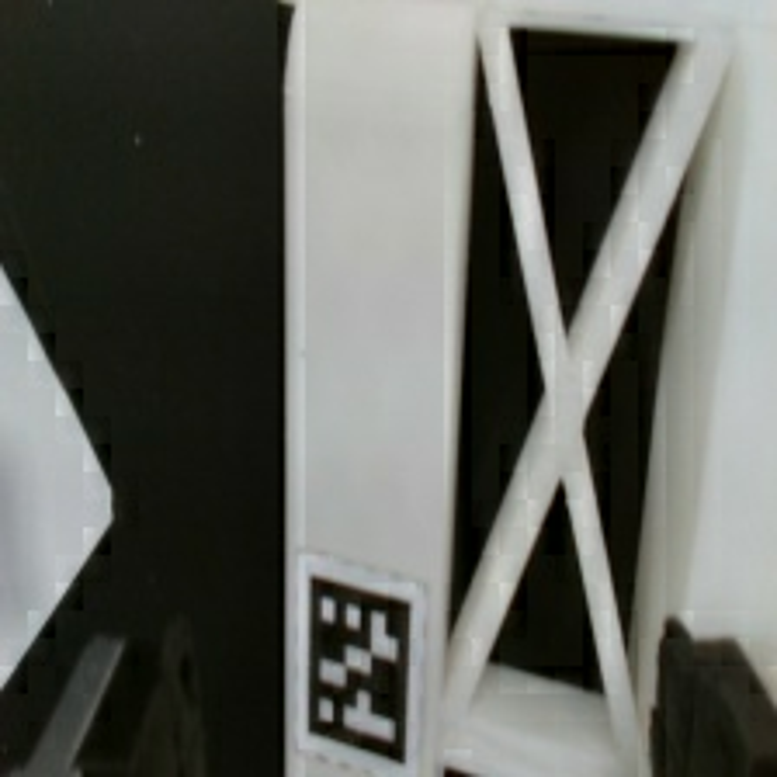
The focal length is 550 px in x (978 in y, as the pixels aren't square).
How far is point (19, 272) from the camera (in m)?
0.143
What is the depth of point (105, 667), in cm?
7.4
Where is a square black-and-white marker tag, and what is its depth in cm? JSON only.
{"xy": [359, 629], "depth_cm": 10.5}
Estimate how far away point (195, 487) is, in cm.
14.4
